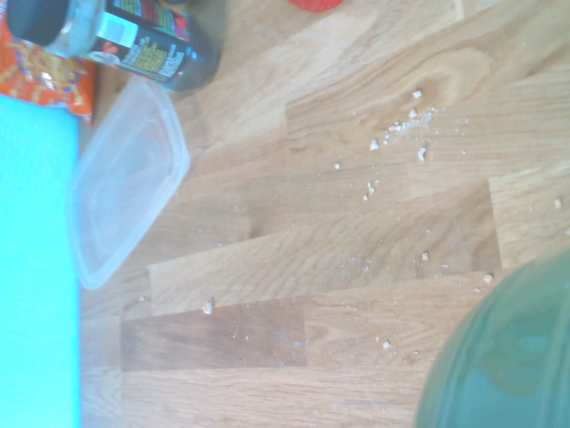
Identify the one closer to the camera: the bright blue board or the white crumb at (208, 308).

The white crumb

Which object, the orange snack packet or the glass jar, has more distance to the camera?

The orange snack packet

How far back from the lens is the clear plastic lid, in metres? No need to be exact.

0.57 m

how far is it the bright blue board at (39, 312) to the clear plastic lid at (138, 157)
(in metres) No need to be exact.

0.21 m

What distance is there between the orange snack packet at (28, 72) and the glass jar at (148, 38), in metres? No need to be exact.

0.24 m

